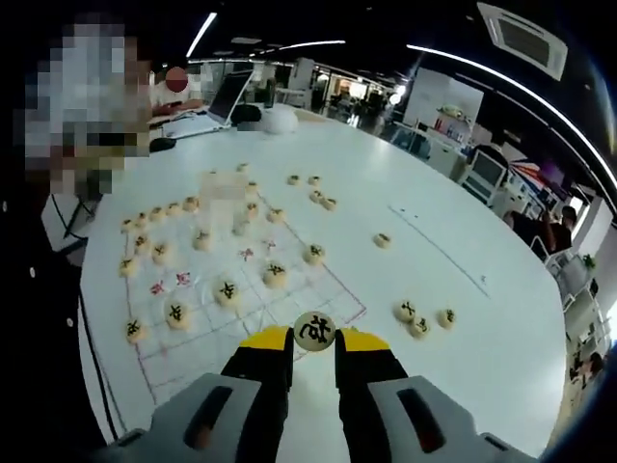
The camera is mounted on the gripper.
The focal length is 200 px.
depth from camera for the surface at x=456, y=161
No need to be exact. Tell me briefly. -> The surface at x=456, y=161 sits about 225 cm away.
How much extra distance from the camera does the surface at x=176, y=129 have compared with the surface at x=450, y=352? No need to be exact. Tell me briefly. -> 42 cm behind.
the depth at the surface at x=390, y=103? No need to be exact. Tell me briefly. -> Its depth is about 413 cm.
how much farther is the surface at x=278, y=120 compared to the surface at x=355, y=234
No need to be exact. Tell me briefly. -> I'd say 32 cm.
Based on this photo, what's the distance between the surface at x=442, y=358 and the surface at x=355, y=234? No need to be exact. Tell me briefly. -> They're about 22 cm apart.
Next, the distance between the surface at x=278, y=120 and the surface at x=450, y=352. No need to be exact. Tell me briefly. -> It's about 77 cm.
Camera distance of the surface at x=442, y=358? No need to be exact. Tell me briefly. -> Around 17 cm.
